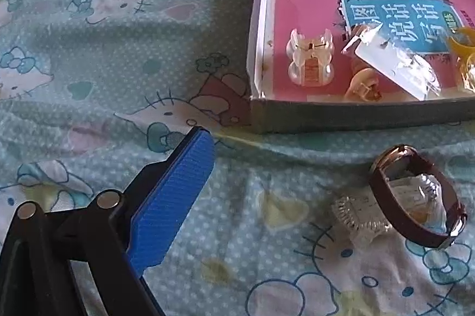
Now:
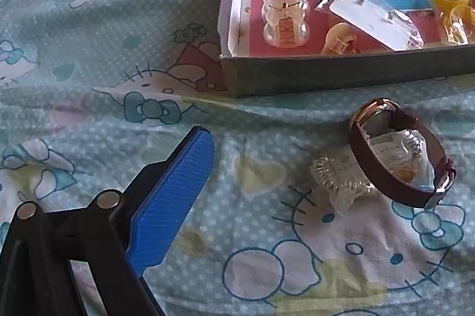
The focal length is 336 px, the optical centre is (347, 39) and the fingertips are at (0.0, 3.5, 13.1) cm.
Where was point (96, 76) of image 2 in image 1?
[115, 98]
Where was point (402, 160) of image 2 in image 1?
[418, 203]
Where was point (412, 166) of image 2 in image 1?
[426, 208]
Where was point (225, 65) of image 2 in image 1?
[254, 106]
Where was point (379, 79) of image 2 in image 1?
[398, 123]
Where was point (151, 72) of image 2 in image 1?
[173, 100]
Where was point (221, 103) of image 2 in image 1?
[248, 142]
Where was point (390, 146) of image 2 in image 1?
[407, 190]
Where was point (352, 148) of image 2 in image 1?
[372, 189]
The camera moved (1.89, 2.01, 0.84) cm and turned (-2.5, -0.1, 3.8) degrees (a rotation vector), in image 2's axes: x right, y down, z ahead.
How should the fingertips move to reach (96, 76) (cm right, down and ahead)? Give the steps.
In image 1: (115, 98)
Lens distortion: too large to triangulate
Depth: about 21.0 cm
Right of the camera: about -19.9 cm
Down from the camera: about 2.9 cm
Offset = (right, down, depth) - fingertips = (-19.9, 2.9, 21.0) - (0.0, 3.5, 13.1) = (-19.9, -0.6, 7.9) cm
Would closing now pinch that exact spot? no
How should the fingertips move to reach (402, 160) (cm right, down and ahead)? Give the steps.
In image 1: (418, 203)
Lens distortion: too large to triangulate
Depth: about 17.7 cm
Right of the camera: about 3.1 cm
Down from the camera: about 6.8 cm
Offset = (right, down, depth) - fingertips = (3.1, 6.8, 17.7) - (0.0, 3.5, 13.1) = (3.1, 3.3, 4.6) cm
Would closing now pinch that exact spot? no
